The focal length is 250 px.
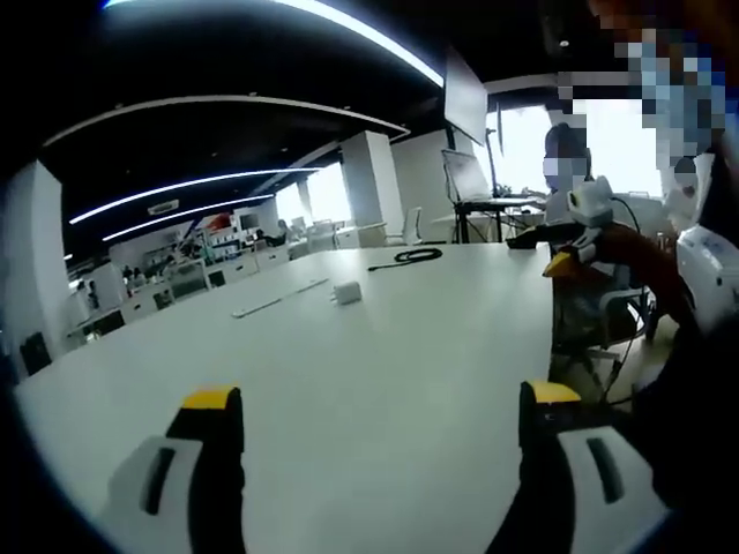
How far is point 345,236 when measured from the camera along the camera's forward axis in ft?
10.950

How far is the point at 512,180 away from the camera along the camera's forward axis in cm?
383.8

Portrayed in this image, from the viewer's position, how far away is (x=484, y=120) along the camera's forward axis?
104.2 cm

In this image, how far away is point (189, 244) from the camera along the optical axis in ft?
14.861

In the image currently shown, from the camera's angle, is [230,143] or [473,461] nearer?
[473,461]

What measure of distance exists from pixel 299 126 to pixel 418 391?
4458 millimetres

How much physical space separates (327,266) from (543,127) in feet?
15.789

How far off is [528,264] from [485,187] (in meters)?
0.729

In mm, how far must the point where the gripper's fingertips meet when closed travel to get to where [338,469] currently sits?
92

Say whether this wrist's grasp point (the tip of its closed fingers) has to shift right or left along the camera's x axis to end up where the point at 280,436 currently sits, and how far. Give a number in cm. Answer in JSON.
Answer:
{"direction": "left", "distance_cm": 8.2}

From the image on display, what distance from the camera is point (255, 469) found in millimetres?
131

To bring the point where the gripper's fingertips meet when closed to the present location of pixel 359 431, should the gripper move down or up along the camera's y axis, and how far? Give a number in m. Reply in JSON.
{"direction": "down", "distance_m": 0.076}

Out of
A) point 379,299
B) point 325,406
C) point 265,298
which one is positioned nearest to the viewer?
point 325,406

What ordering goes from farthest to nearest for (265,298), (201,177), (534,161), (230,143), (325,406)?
(201,177) > (534,161) > (230,143) > (265,298) > (325,406)

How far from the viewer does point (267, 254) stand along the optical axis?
8.318ft

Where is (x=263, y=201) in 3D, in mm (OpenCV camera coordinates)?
(-3197, -2165, 6191)

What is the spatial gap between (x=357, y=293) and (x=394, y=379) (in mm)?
266

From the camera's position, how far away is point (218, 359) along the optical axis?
320 millimetres

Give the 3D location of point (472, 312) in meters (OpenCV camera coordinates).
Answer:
(0.144, 0.052, 0.341)

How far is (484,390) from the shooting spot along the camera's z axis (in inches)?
7.35

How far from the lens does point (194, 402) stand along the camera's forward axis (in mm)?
71

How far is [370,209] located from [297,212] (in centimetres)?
266.5

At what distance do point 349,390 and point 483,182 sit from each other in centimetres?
116.4

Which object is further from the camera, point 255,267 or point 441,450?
point 255,267

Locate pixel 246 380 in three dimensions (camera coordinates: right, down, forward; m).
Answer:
(-0.166, 0.132, 0.261)

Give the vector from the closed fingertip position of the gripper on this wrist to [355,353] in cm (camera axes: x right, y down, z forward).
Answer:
(-2.4, 4.5, 17.1)

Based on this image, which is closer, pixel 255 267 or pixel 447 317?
pixel 447 317
